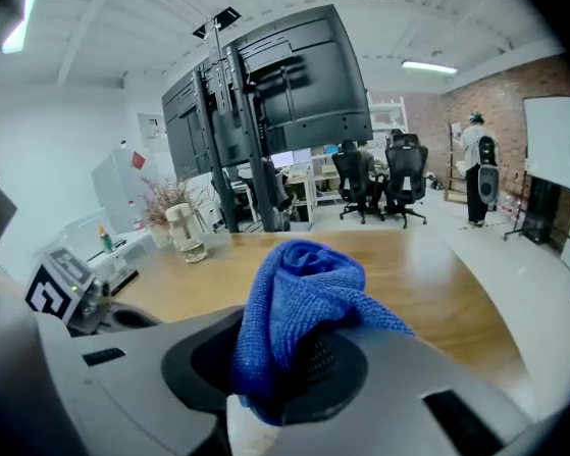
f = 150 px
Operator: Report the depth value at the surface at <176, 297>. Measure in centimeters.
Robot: Approx. 26 centimeters.
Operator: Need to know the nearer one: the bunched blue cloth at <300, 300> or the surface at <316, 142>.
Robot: The bunched blue cloth at <300, 300>.
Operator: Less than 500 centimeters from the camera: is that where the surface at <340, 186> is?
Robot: Yes.
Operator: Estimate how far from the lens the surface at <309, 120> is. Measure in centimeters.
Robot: Approx. 52 centimeters.
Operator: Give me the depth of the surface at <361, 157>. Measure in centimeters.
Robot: Approx. 174 centimeters.
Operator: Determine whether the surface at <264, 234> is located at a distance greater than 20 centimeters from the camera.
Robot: Yes.
